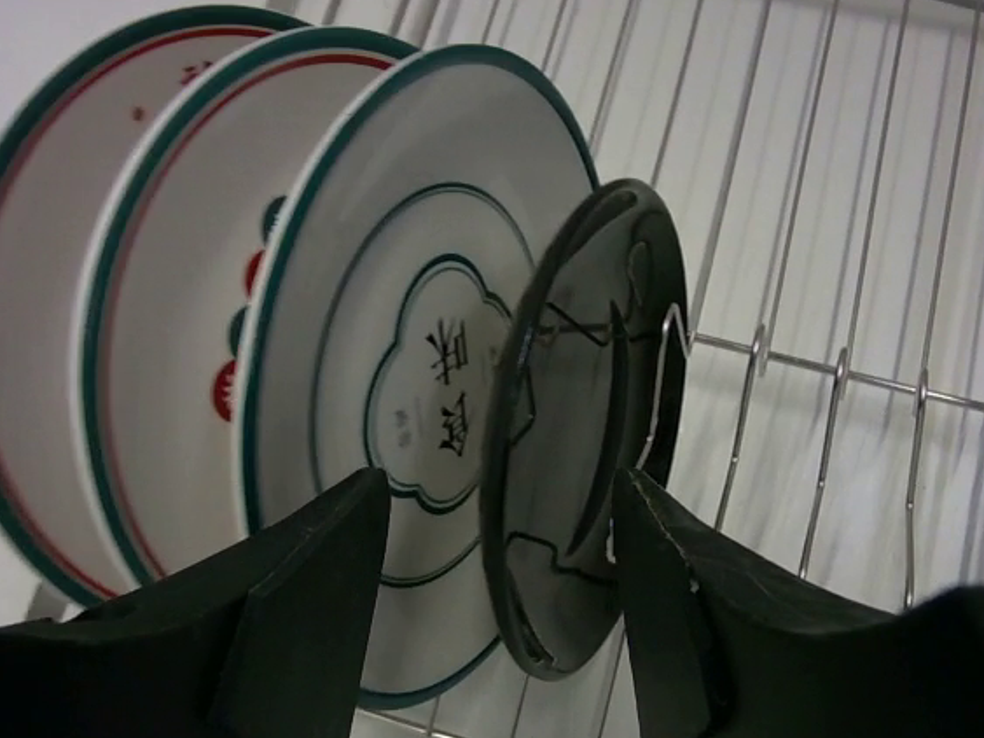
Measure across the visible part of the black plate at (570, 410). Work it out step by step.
Real size ~ 13.0 cm
Edge pixels: (520, 666), (624, 180)
Size in pixels = sqrt((624 - 520)**2 + (666 - 180)**2) = 497 px
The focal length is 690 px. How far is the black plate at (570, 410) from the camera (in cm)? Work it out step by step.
Distance from the camera = focal length * real size / size in pixels = 690 * 13.0 / 497 = 18.0 cm
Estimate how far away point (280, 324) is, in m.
0.129
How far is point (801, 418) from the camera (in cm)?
28.5
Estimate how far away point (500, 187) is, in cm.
20.2
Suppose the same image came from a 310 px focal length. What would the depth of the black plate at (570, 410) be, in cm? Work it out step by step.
Distance from the camera = focal length * real size / size in pixels = 310 * 13.0 / 497 = 8.1 cm
